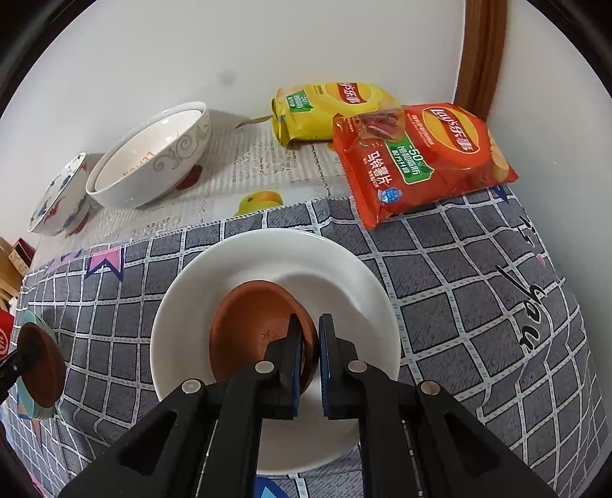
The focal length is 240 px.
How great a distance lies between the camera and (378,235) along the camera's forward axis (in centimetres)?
18.4

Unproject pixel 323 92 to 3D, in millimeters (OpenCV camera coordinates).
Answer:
(16, -211, 241)

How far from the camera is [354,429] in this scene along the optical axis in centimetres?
7.8

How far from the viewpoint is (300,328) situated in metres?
0.10

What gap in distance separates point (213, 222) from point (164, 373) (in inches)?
5.66

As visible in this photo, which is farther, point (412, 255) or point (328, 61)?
point (328, 61)

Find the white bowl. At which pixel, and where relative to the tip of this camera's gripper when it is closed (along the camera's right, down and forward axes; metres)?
[275, 268], offset (-0.021, -0.032, 0.006)

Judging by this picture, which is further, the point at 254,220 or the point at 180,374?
the point at 254,220

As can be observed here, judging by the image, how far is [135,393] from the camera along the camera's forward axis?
0.426 ft

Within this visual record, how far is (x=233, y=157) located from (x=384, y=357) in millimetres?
277

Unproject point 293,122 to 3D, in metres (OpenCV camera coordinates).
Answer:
(-0.018, -0.153, 0.228)

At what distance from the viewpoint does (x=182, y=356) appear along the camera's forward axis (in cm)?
10.6

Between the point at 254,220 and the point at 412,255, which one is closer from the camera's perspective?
the point at 412,255

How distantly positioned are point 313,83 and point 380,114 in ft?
0.66

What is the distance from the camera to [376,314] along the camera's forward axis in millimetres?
104

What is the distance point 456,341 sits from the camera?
13.1cm

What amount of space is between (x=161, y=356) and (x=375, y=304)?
0.362 ft

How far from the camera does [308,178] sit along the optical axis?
23.0 cm
